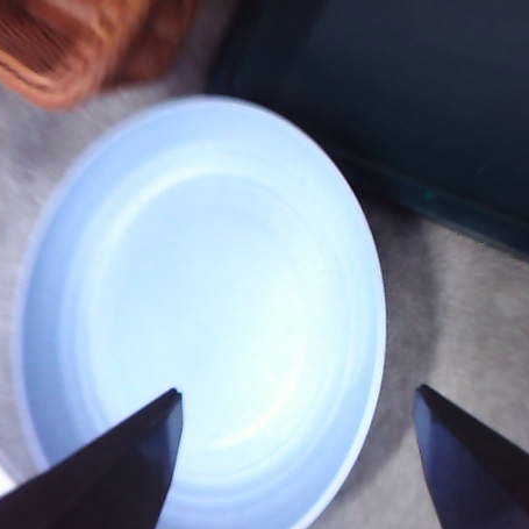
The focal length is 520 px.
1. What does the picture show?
A pale blue-white round dish sits on a grey surface between two dark gripper fingers, with part of an orange-brown object and a large dark object behind it.
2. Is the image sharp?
No, it's somewhat blurry.
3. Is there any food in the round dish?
No, it's empty.
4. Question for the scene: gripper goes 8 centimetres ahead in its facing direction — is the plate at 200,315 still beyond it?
yes
